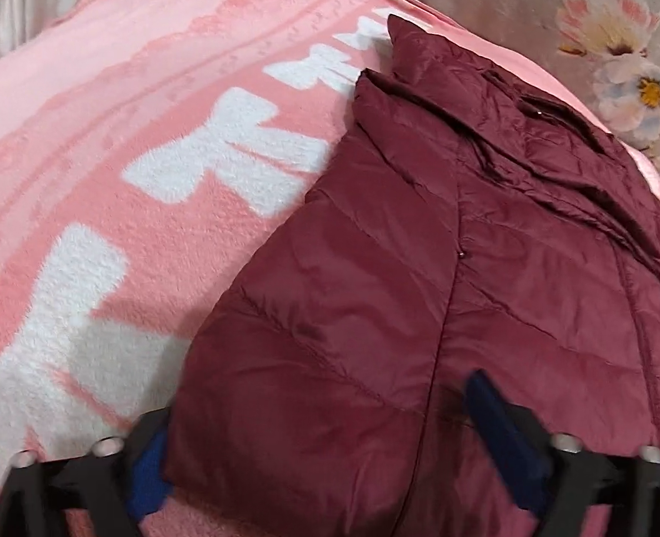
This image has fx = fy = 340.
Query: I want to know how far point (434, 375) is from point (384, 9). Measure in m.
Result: roughly 0.539 m
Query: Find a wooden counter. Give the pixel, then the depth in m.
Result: not in this picture
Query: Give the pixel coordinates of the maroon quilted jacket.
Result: (446, 316)
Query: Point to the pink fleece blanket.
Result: (85, 150)
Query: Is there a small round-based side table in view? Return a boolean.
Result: false
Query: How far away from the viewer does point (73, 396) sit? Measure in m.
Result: roughly 0.090 m
